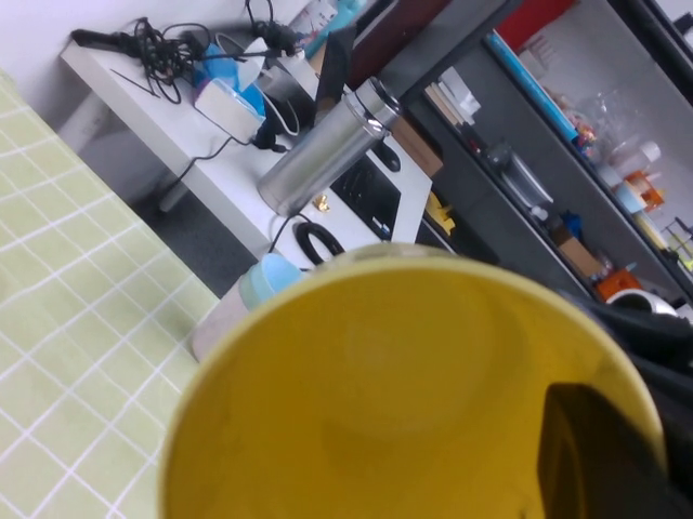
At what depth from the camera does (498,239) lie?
2717mm

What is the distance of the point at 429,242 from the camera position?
245.2 cm

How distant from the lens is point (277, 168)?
100.4 centimetres

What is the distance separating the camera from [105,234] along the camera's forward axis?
2.133ft

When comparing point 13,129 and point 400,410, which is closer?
point 400,410

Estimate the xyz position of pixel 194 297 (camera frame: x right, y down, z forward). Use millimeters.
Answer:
(-164, 33, 695)

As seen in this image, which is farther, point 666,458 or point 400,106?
point 400,106

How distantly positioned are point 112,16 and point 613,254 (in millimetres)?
2278

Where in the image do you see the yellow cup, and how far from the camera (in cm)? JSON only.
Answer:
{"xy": [390, 390], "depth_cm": 17.2}

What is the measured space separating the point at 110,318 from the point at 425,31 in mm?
2256

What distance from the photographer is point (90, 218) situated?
64.7cm

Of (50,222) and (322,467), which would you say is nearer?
(322,467)

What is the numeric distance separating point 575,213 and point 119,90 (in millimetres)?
2129

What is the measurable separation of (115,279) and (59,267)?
0.188 ft

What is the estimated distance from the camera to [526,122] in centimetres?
249.8

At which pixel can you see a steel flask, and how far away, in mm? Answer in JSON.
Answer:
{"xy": [326, 146], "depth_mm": 961}

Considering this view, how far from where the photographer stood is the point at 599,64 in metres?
2.547

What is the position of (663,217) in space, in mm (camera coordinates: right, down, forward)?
(1314, -206, 2780)

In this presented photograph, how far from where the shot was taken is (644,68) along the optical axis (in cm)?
257.2
